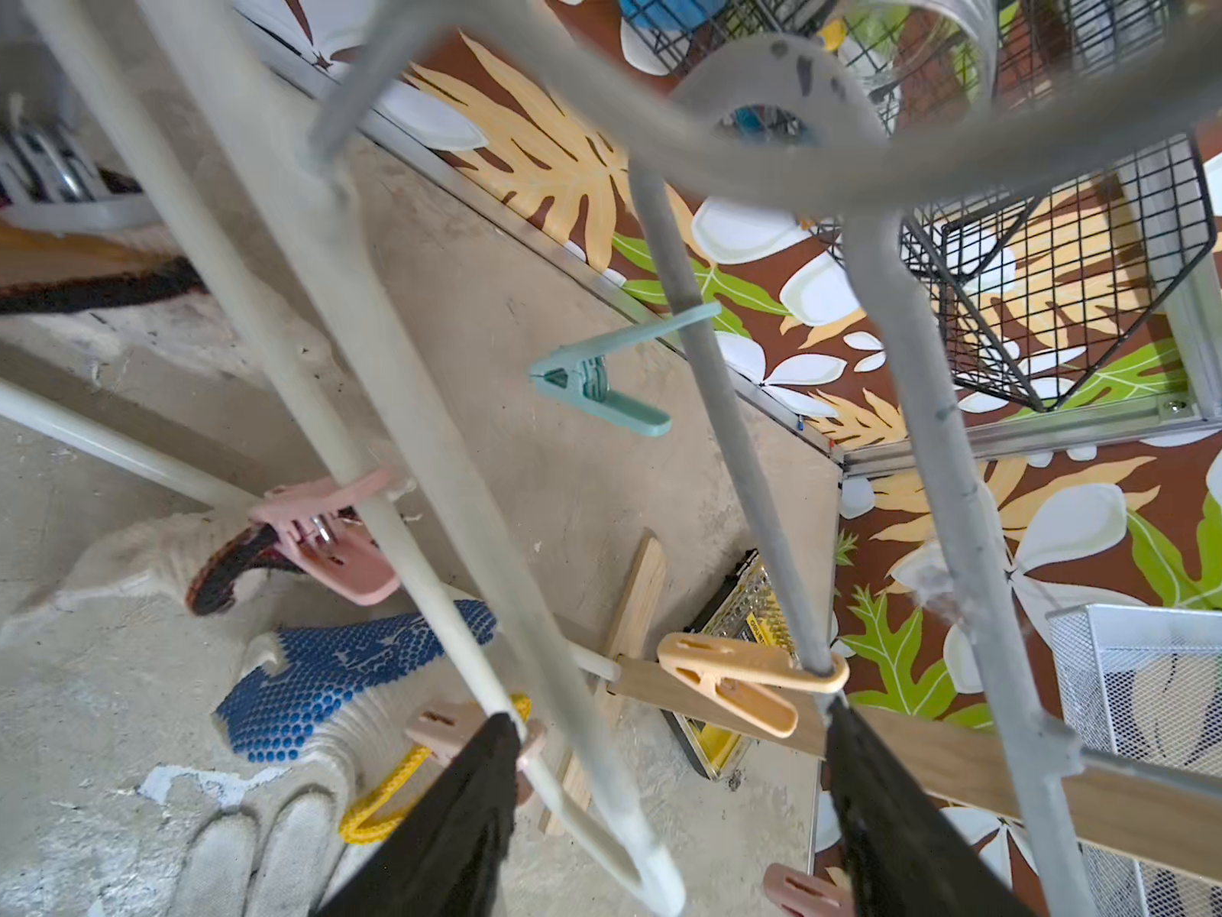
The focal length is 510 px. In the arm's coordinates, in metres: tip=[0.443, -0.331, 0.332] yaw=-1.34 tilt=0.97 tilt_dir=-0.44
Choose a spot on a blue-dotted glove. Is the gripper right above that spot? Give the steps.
Blue-dotted glove: at (333, 674)
Going straight down, the gripper lands at: (341, 630)
Offset right in the image ≈ -0.008 m
Offset up in the image ≈ -0.019 m
Image right, in the arm's axes = (cos(yaw), sin(yaw)) = (cos(-1.34), sin(-1.34)) = (0.229, -0.973)
Image up, in the arm's axes = (-sin(yaw), cos(yaw)) = (0.973, 0.229)
Move = offset right * image right + offset up * image up = -0.008 * (0.229, -0.973) + (-0.019) * (0.973, 0.229) = (-0.020, 0.003) m
Target = tip + move = (0.443, -0.331) + (-0.020, 0.003) = (0.423, -0.328) m
Length of the move = sqrt((-0.020)^2 + 0.003^2) = 0.02022 m
Lined up (within 0.02 m)? 0.02022 >= 0.02, so no
